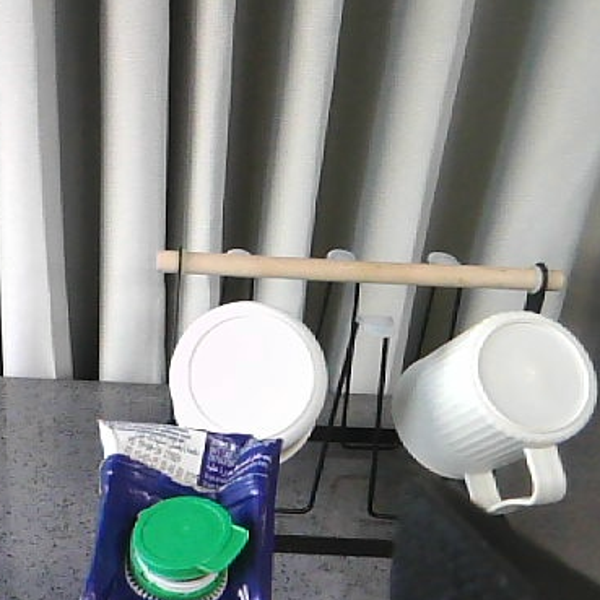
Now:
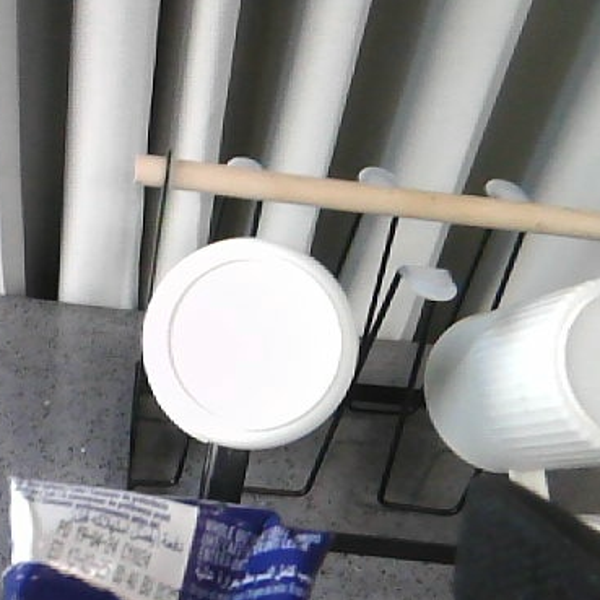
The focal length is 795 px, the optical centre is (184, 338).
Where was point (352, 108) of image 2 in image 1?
[323, 209]
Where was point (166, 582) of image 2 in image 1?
[190, 471]
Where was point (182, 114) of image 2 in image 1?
[190, 224]
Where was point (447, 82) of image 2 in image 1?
[393, 184]
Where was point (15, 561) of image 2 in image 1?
[105, 458]
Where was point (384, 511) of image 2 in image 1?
[375, 523]
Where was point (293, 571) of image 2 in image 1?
[261, 455]
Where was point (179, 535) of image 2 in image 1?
[196, 446]
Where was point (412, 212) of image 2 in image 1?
[365, 277]
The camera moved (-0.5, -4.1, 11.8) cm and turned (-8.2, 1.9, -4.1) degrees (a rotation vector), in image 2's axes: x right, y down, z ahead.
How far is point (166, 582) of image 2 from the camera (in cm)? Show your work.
Same point in image 1: (190, 471)
Lens distortion: small
With the camera's turn undone = (190, 471) rotated by (8.2, -1.9, 4.1) degrees = (158, 355)
Disparity in y = 355 − 582 = -227 px
Pixels from centre = 355 − 338 = 17 px
Depth = (focal length × move down − pixels from centre × move ahead) ÷ disparity = (795 × (-4.1) − 17 × 11.8) ÷ (-227) = (-3259.5 − 200.6) ÷ (-227) = -3460.1 ÷ (-227) = 15.2 cm
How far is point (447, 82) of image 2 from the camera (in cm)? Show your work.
Same point in image 1: (393, 184)
Lens distortion: small
With the camera's turn undone = (393, 184) rotated by (8.2, -1.9, 4.1) degrees = (387, 79)
Disparity in x = 387 − 447 = -60 px
Pixels from centre = 387 − 184 = 203 px
Depth = (focal length × move right − pixels from centre × move ahead) ÷ disparity = (795 × (-0.5) − 203 × 11.8) ÷ (-60) = (-397.5 − 2395.4) ÷ (-60) = -2792.9 ÷ (-60) = 46.5 cm
